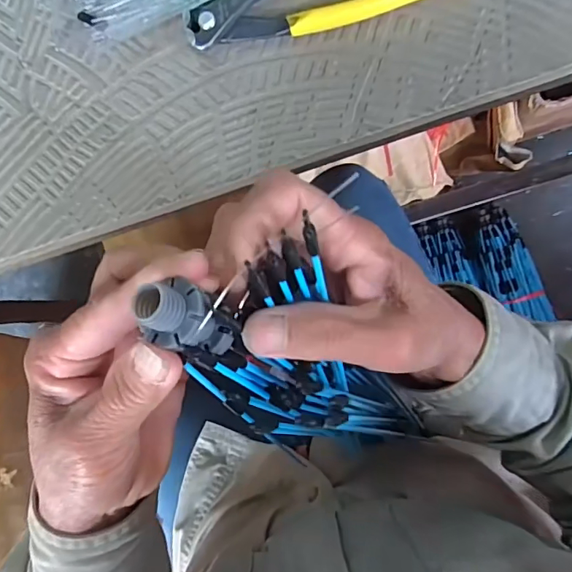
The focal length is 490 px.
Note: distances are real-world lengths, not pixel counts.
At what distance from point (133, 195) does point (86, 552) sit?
20.2 cm

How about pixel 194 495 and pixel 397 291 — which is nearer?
pixel 397 291

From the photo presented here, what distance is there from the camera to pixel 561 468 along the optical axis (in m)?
0.260

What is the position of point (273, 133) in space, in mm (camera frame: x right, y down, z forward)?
(-8, -95, 303)

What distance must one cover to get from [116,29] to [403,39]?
0.182m

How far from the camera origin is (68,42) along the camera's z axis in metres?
0.317

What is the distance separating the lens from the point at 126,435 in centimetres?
17.8

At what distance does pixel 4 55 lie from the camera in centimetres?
32.3

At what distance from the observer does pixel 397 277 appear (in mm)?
195

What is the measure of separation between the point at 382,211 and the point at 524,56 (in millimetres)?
232

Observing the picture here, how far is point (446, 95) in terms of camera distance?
0.293 meters

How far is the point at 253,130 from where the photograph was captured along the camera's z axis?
304 millimetres

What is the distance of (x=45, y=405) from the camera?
18.7 centimetres

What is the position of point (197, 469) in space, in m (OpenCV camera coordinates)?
(-0.090, 0.184, 0.488)

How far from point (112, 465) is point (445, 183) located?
82.0 cm

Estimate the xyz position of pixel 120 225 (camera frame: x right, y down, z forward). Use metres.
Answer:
(-0.107, -0.039, 0.311)

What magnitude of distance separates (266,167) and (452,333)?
0.153m

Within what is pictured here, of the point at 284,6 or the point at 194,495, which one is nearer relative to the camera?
the point at 284,6

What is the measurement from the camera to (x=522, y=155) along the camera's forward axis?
2.829 ft

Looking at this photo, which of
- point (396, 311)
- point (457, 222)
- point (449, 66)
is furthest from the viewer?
point (457, 222)

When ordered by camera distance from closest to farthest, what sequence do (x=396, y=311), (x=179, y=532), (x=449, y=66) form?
(x=396, y=311), (x=449, y=66), (x=179, y=532)

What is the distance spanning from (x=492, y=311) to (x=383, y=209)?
0.287 metres

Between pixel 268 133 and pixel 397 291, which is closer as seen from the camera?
pixel 397 291
